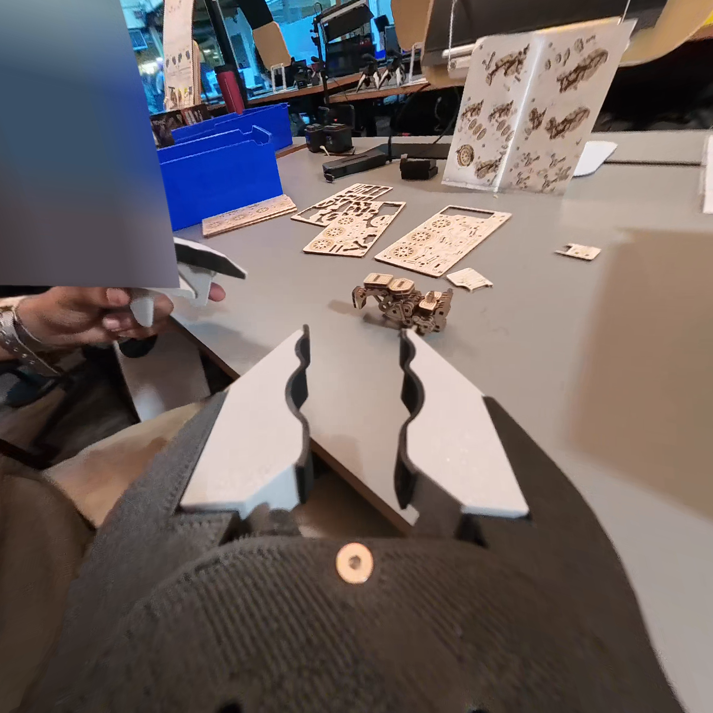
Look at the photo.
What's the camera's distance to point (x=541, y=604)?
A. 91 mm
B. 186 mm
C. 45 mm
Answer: C.
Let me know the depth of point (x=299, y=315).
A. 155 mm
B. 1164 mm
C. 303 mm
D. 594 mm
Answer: C.
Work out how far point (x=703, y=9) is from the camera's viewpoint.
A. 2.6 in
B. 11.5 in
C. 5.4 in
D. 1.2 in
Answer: B.
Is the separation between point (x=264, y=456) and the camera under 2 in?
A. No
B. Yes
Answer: A.
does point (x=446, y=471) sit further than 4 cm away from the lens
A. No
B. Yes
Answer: B.
